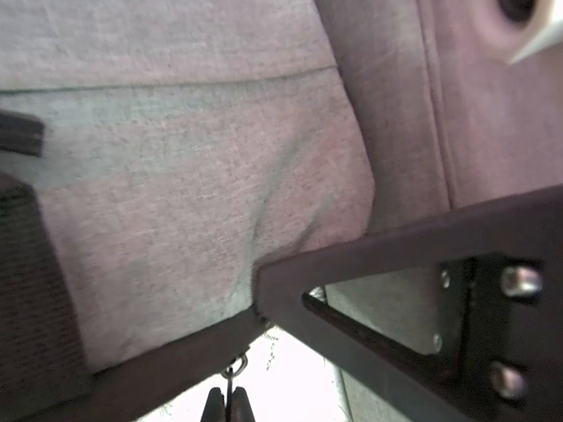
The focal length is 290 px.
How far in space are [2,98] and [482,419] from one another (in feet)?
0.423

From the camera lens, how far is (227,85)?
9.0cm

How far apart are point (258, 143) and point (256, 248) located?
32 mm

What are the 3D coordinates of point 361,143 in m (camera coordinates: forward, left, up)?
(0.119, -0.029, 0.024)

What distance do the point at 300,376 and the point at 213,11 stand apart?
5.78 inches

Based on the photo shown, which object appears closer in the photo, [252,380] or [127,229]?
[127,229]

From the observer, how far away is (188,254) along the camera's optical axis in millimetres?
84

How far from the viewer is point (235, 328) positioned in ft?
0.304

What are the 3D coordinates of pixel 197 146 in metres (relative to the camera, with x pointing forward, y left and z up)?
(0.085, 0.026, 0.018)

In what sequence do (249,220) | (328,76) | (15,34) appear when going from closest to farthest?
(15,34) < (249,220) < (328,76)

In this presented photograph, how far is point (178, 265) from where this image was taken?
8.2cm

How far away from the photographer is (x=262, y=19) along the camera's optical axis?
9.6 centimetres

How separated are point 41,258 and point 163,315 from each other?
1.37 inches

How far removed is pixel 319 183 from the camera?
108 millimetres

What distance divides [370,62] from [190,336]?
0.106 m

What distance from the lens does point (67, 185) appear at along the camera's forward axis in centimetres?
6.6

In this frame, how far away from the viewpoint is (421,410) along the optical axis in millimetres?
76

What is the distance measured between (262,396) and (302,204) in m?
0.089

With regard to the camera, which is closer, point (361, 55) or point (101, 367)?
point (101, 367)

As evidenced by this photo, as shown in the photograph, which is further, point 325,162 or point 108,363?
point 325,162

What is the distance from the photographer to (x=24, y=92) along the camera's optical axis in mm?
62

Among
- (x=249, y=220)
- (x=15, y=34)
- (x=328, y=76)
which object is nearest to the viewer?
(x=15, y=34)

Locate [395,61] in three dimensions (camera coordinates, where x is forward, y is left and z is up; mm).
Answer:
(106, -36, 46)
